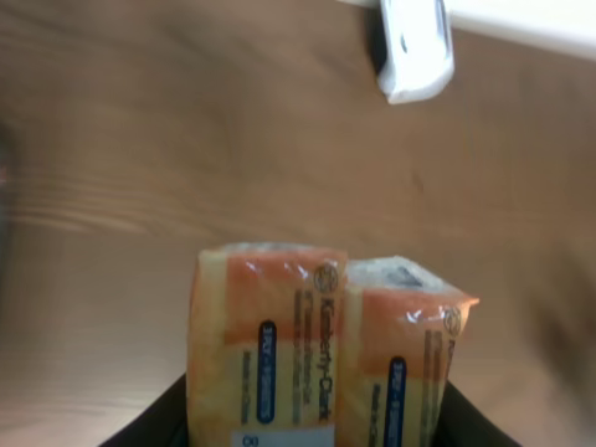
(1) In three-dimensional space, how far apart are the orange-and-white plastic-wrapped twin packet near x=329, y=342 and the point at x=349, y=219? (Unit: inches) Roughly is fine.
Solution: roughly 18 inches
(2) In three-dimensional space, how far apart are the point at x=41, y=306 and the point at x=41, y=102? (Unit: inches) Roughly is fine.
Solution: roughly 9 inches
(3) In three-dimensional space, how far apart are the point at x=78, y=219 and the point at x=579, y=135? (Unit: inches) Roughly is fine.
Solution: roughly 29 inches
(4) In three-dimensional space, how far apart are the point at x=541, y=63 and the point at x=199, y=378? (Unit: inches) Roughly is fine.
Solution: roughly 31 inches
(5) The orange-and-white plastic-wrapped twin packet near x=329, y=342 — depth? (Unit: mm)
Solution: The camera is 70 millimeters from the orange-and-white plastic-wrapped twin packet near x=329, y=342.
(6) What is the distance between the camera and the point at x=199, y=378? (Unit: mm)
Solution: I'd say 68 millimeters.
